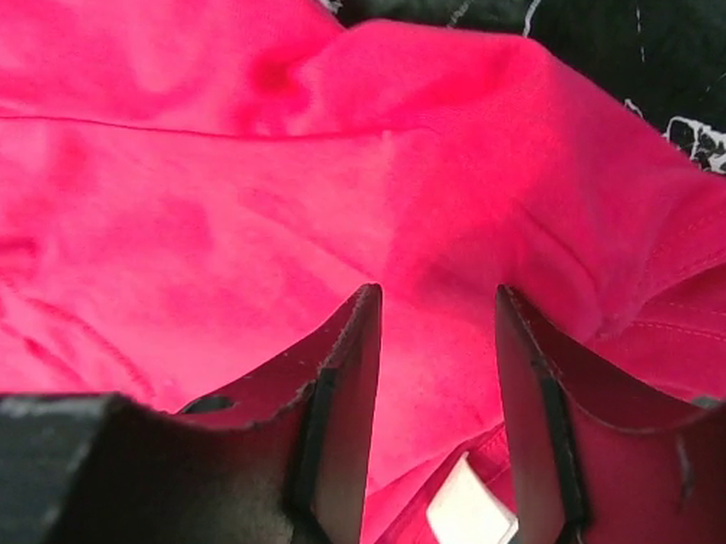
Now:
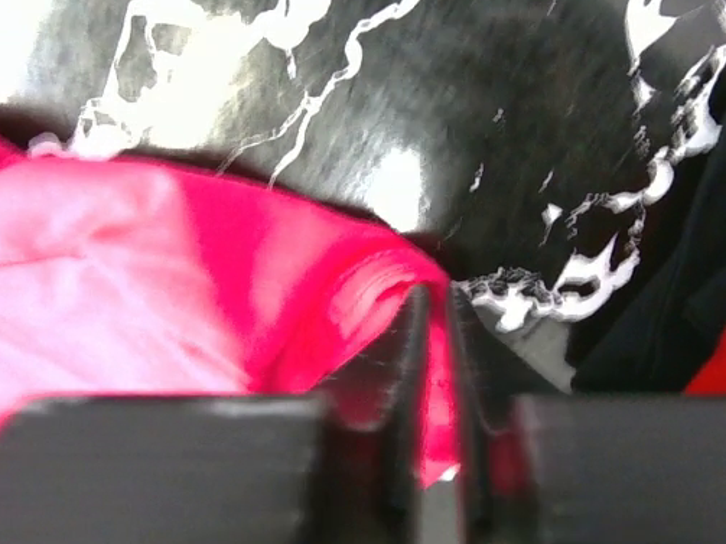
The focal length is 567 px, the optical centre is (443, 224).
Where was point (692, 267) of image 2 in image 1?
out of view
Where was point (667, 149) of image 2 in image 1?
out of view
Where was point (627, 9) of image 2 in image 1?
out of view
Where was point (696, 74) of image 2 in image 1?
out of view
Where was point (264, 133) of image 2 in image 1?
out of view
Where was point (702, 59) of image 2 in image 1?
out of view
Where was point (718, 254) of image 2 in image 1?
out of view
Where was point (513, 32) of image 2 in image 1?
out of view
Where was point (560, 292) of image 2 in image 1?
out of view
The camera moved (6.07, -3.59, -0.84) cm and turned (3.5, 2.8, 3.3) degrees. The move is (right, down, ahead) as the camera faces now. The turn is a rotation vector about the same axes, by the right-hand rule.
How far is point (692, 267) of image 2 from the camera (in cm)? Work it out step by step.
In image 1: out of view, so can't triangulate
Depth by eye ≈ 14.1 cm
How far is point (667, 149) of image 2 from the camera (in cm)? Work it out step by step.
In image 1: out of view, so can't triangulate
Depth by eye ≈ 14.6 cm
